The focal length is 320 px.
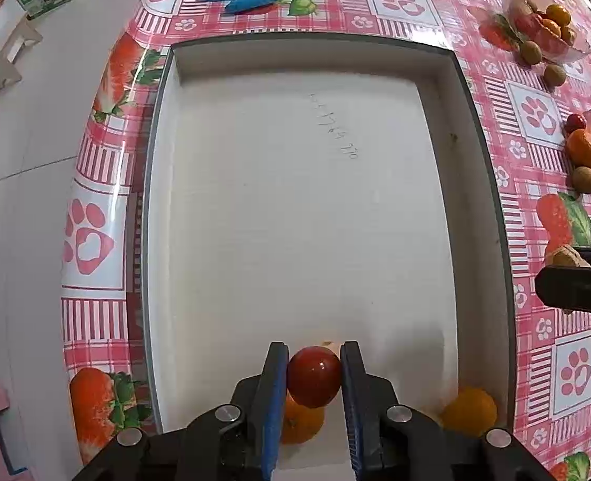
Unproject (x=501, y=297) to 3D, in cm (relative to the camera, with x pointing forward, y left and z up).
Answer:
(17.2, -12.9, -3.4)

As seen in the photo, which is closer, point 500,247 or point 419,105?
point 500,247

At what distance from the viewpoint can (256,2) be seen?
0.780 feet

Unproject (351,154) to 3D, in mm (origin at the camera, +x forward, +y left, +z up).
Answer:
(211, -37, 58)

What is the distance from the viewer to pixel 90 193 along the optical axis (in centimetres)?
17.7

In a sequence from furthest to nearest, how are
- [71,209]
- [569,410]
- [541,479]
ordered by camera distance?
[569,410] → [71,209] → [541,479]

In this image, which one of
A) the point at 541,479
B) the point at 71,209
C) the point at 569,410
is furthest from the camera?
the point at 569,410

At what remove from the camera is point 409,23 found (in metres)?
0.25

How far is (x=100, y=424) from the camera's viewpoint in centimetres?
15.2

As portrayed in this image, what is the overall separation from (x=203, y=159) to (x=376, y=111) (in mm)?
126

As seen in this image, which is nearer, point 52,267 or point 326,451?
point 326,451

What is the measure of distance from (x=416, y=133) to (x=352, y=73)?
68 millimetres

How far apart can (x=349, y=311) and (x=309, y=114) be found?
0.14m

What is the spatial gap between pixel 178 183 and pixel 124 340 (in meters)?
0.11

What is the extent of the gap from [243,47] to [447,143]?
6.48 inches

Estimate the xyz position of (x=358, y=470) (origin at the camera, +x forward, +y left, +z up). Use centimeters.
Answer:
(6.2, -1.4, -5.5)

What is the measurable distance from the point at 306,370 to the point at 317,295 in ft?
0.28

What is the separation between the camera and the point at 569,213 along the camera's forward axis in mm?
217

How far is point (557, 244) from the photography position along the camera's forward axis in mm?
210

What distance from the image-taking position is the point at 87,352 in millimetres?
159

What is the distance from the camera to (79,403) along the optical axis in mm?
141

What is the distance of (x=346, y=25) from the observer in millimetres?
244
